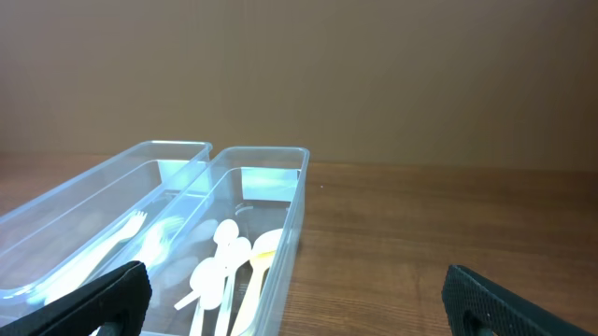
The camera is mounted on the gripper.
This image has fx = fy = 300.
Measured left/right from the fingertips, the spoons at pixel (x=230, y=266) sits 7.8 centimetres to the left.
The approach depth from the fingertips to the spoons at pixel (x=230, y=266) is about 20.0 centimetres.
